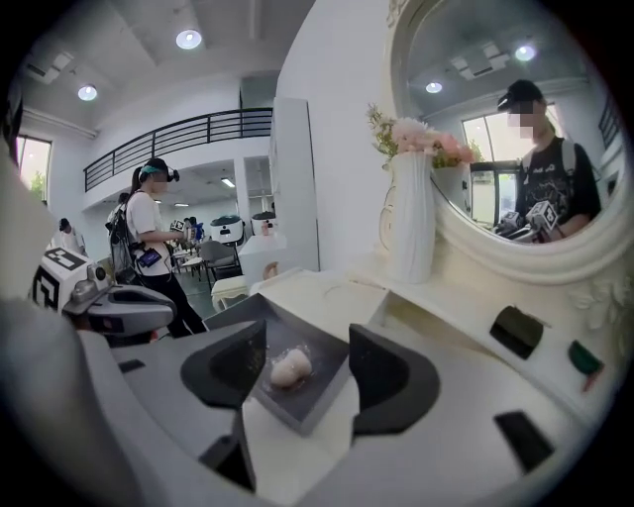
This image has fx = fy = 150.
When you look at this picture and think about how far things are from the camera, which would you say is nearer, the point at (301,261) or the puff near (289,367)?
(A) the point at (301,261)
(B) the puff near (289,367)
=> B
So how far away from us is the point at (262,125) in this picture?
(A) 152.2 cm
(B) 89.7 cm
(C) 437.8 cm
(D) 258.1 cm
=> D
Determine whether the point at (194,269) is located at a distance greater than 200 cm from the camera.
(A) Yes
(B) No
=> A
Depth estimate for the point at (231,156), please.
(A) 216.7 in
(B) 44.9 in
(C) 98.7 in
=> C
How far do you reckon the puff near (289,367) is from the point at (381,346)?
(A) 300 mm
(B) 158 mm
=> B
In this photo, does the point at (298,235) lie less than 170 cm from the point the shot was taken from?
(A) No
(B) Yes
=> B
